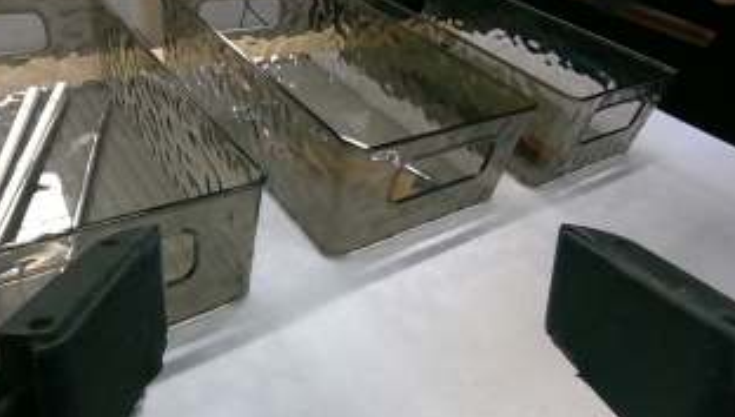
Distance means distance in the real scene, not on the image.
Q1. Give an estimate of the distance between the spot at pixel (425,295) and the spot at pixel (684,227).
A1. 0.237 meters

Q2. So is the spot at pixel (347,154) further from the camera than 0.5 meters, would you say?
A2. No

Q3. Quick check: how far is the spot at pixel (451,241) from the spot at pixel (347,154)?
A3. 0.113 meters

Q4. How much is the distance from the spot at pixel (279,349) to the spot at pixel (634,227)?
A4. 0.285 meters

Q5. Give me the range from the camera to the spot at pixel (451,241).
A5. 0.334 meters

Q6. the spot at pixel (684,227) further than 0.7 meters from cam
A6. No

